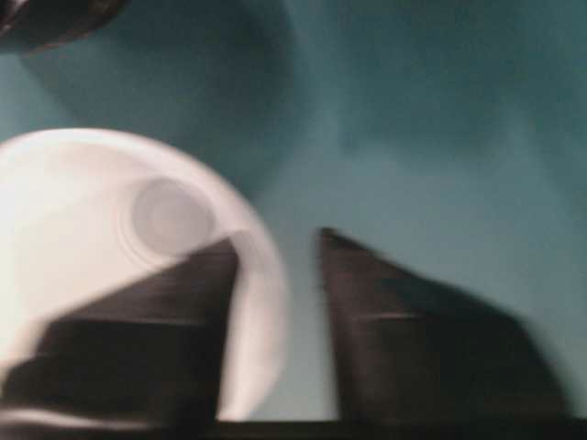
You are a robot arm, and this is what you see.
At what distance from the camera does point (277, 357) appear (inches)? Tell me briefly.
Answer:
The depth is 8.6 inches.
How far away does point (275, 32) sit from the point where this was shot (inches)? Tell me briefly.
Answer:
7.1 inches from the camera.
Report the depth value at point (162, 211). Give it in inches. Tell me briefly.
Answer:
Roughly 7.2 inches.
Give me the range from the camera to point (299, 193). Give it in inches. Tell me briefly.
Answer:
Point (299, 193) sits about 7.8 inches away.
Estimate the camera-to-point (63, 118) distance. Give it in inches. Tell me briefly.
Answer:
It's roughly 7.6 inches from the lens.
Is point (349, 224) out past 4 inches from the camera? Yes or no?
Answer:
Yes
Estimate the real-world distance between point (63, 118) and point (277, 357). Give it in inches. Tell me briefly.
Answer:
Close to 4.5 inches.
